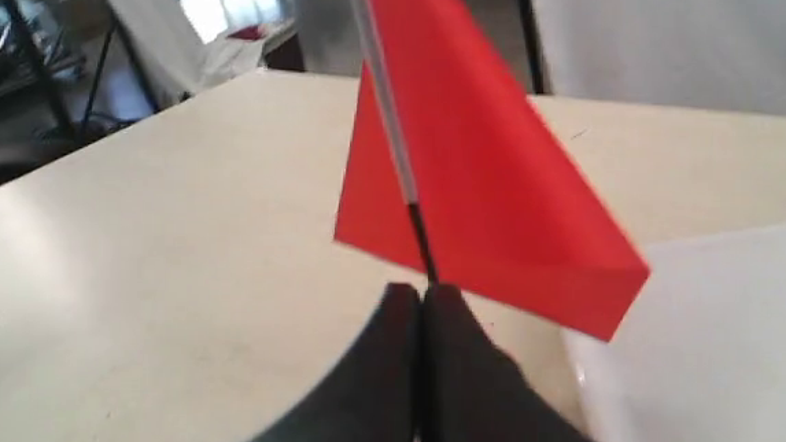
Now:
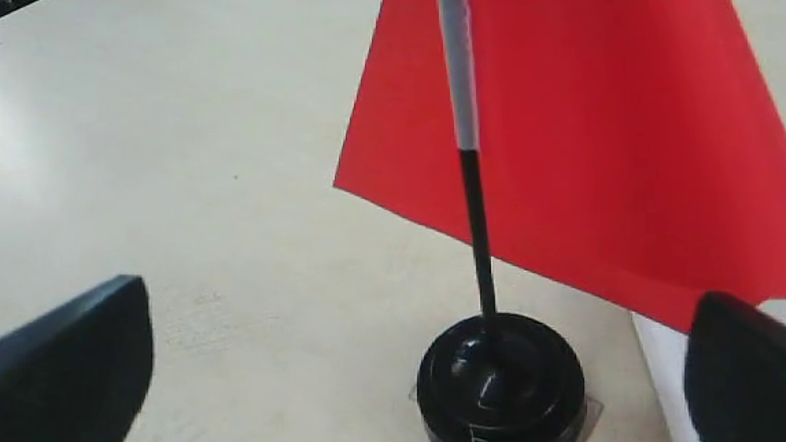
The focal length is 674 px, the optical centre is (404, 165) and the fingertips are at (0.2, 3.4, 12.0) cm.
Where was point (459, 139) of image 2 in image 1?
[405, 197]
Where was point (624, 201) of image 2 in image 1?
[504, 224]
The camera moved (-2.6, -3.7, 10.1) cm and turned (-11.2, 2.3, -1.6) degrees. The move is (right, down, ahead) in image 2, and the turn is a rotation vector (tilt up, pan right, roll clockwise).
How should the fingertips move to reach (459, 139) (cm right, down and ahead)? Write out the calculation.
Same point in image 1: (405, 197)
Lens distortion: small
Without the rotation = (405, 197) rotated by (11.2, -2.3, 1.6) degrees = (379, 64)
Shift in x = 379 - 459 = -80 px
Pixels from centre = 379 - 404 = -25 px
Depth = (focal length · move right - pixels from centre · move ahead) / shift = (674 · (-2.6) - (-25) · 10.1) / (-80) = (-1752.4 - (-252.5)) / (-80) = -1499.9 / (-80) = 18.7 cm
Right of the camera = (x - centre x) · depth / focal length = (459 - 404) · 18.7 / 674 = 1.5 cm
Down from the camera = (y - centre y) · depth / focal length = (139 - 165) · 18.7 / 674 = -0.7 cm
From the fingertips = (right, down, depth) - fingertips = (1.5, -0.7, 18.7) - (0.2, 3.4, 12.0) = (1.3, -4.1, 6.7) cm
Would the fingertips close on that exact spot? no
